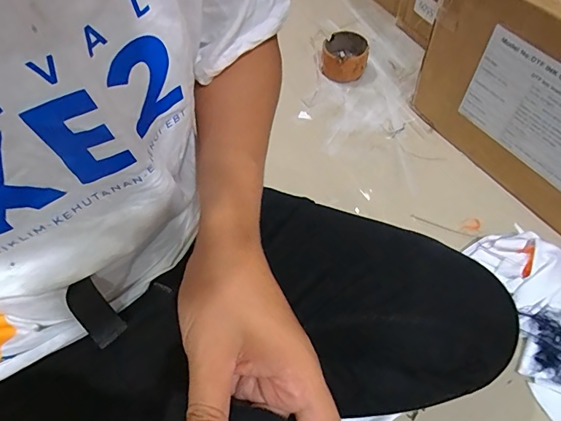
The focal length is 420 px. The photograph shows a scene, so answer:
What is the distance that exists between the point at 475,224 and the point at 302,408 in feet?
1.575

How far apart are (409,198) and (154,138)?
45.9 centimetres

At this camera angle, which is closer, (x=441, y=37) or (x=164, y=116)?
(x=164, y=116)

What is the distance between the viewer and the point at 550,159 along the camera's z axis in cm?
55.4

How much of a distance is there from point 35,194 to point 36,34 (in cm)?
10.0

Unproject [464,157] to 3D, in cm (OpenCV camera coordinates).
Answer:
(29.3, -8.4, 67.5)

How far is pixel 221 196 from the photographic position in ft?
0.910

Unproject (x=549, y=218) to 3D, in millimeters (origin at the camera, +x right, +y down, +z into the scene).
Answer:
(381, 11, 601)

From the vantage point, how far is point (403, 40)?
817mm

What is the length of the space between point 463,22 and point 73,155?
51.0 cm

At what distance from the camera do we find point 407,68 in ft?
2.561

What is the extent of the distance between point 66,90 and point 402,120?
59.6cm

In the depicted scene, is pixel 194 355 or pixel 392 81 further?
pixel 392 81

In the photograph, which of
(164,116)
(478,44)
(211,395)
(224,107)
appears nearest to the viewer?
(211,395)

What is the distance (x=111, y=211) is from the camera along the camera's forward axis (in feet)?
0.985

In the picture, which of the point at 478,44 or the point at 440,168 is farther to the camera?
the point at 440,168

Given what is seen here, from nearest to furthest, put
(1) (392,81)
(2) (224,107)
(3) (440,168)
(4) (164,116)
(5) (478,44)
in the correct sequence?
(4) (164,116) < (2) (224,107) < (5) (478,44) < (3) (440,168) < (1) (392,81)

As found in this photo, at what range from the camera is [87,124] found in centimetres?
23.8

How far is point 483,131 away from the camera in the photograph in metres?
0.621

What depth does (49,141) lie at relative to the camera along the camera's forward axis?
0.784 ft

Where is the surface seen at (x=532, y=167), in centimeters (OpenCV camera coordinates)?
(34.7, -6.0, 58.5)

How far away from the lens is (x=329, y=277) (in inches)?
17.86
